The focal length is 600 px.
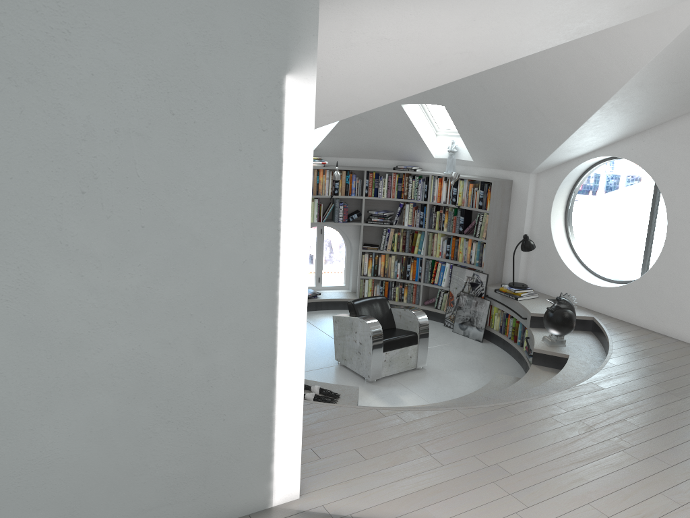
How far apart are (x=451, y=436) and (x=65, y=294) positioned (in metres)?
2.63

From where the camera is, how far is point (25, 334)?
7.75ft

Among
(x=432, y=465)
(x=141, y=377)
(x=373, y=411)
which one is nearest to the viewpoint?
(x=141, y=377)

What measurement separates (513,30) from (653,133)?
3485mm

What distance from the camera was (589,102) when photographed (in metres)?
5.23

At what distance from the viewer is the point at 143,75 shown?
7.88 ft

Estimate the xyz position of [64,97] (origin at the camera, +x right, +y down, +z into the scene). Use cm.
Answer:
(-107, -55, 227)

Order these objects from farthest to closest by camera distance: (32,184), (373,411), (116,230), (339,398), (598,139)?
(598,139) > (339,398) > (373,411) > (116,230) > (32,184)

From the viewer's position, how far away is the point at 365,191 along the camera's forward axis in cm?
836

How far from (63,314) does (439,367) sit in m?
5.03

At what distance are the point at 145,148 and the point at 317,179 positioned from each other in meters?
5.78

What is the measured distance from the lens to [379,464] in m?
3.60

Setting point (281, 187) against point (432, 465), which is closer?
point (281, 187)

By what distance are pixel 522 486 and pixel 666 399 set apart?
6.39ft

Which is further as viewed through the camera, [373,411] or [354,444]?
[373,411]

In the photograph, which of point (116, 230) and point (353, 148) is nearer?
point (116, 230)

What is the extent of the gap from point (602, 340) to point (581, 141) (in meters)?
2.10

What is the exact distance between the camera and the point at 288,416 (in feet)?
10.1

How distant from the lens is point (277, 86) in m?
2.70

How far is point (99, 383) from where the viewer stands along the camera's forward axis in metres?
2.55

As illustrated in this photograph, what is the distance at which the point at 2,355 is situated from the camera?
7.66 feet

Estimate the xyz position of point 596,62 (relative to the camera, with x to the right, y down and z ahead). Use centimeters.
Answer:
(196, -139, 466)

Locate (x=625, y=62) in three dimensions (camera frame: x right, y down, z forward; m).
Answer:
(2.10, -1.34, 4.47)
